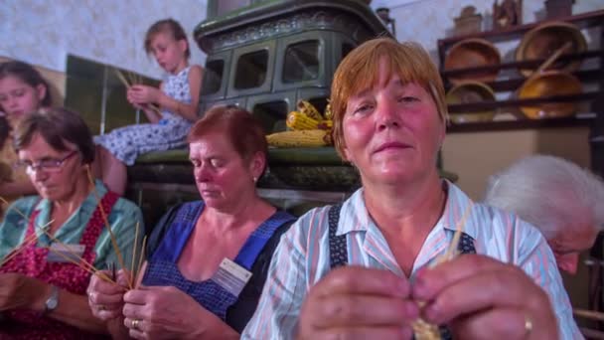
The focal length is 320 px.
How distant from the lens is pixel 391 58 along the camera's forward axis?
22.5 inches

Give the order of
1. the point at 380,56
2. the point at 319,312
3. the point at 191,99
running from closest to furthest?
1. the point at 319,312
2. the point at 380,56
3. the point at 191,99

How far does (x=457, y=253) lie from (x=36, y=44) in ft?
7.61

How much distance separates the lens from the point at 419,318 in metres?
0.37

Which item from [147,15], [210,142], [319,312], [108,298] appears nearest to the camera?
[319,312]

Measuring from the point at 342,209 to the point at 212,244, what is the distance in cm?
52

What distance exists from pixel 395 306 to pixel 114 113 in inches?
93.3

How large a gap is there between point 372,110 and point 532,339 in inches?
15.2

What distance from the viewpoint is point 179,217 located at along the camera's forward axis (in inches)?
43.6

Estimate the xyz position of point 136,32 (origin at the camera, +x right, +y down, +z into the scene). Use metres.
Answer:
(-1.13, -0.94, 2.19)

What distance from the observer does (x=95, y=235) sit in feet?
3.57

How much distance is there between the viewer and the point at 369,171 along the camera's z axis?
0.56 m

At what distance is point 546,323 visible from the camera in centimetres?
35

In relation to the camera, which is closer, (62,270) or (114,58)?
(62,270)

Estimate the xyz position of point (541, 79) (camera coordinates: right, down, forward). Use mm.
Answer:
(1407, -533, 1870)

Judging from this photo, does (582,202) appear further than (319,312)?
Yes

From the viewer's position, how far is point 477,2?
2166 mm

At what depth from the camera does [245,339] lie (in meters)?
0.54

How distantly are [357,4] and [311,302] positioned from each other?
1.45m

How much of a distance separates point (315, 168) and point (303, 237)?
0.56m

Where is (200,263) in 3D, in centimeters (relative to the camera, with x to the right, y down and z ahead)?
(-31, 28, 96)

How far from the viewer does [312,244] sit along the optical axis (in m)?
0.59

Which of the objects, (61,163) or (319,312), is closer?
(319,312)
